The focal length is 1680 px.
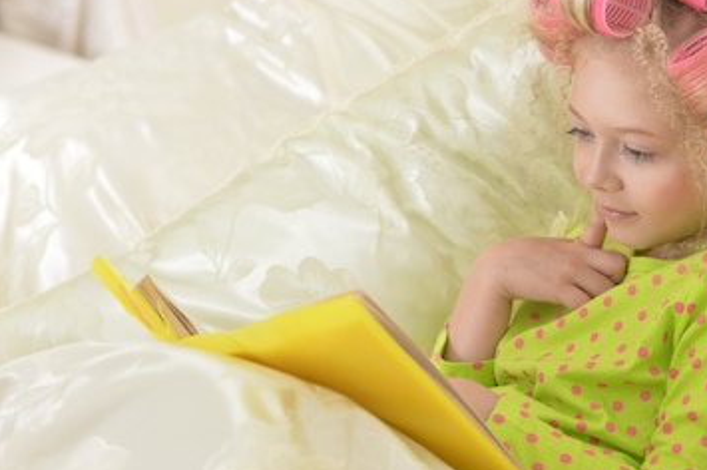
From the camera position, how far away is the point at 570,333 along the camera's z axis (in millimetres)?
1463

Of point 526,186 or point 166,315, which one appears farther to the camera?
point 526,186

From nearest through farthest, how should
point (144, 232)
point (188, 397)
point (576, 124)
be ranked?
point (188, 397) → point (576, 124) → point (144, 232)

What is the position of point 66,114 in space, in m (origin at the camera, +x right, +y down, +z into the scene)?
(-0.32, -0.13, 1.87)

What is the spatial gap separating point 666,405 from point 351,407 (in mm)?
298

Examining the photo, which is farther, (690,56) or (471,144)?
(471,144)

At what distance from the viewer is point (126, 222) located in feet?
5.92

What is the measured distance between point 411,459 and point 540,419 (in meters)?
0.26

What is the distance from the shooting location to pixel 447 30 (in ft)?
5.92

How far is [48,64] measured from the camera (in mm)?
2746

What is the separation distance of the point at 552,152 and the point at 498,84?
0.29 ft

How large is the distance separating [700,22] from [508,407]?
14.0 inches

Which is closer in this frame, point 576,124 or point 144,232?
point 576,124

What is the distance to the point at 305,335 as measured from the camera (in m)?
1.13

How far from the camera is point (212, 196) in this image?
5.59 ft

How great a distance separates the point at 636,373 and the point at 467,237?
1.00ft

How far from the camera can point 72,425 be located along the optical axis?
3.89ft

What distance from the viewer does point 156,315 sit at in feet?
4.20

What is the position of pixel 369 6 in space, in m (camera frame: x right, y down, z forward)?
(0.02, -0.25, 1.85)

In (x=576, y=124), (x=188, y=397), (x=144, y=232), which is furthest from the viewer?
(x=144, y=232)

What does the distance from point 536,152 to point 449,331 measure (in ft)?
0.67

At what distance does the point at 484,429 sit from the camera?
1.17m

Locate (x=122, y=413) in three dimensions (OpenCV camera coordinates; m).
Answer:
(-0.16, 0.12, 1.18)
